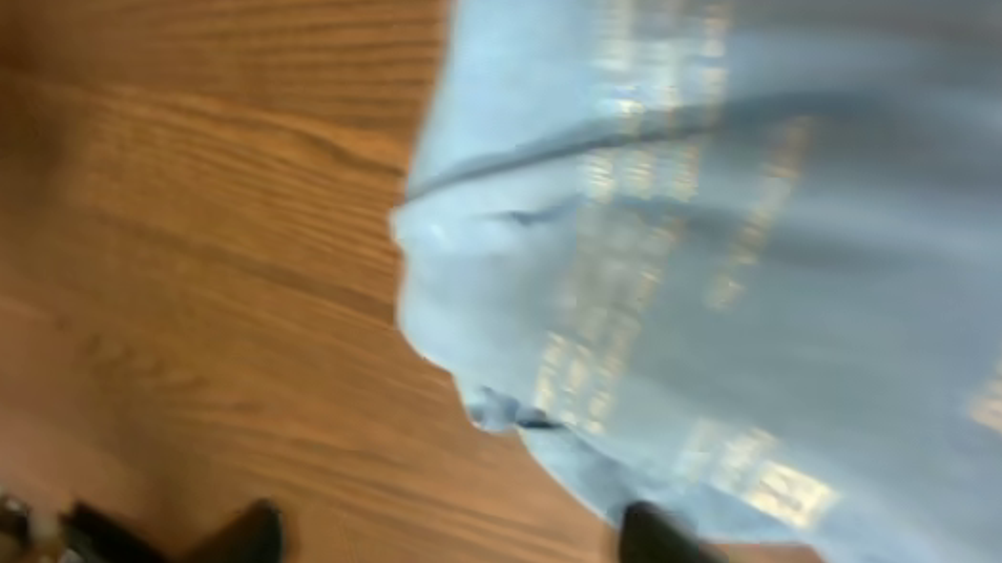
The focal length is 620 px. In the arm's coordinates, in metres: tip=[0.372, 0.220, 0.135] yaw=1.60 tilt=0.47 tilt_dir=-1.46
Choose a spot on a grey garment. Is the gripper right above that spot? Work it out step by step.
Grey garment: pixel (728, 220)
Where the gripper would land: (640, 243)
Error right in the image ≈ 0.025 m
Error up in the image ≈ 0.011 m
Image right, in the arm's axes = (cos(yaw), sin(yaw)) = (cos(1.60), sin(1.60)) = (-0.029, 1.000)
Image up, in the arm's axes = (-sin(yaw), cos(yaw)) = (-1.000, -0.029)
Move = error right × image right + error up × image up = 0.025 × (-0.029, 1.000) + 0.011 × (-1.000, -0.029) = (-0.012, 0.025) m
Target = tip + move = (0.372, 0.220) + (-0.012, 0.025) = (0.360, 0.245) m
Length of the move = √((-0.012)² + 0.025²) = 0.028 m
Lined up (within 0.02 m)? 0.028 ≥ 0.02, so no
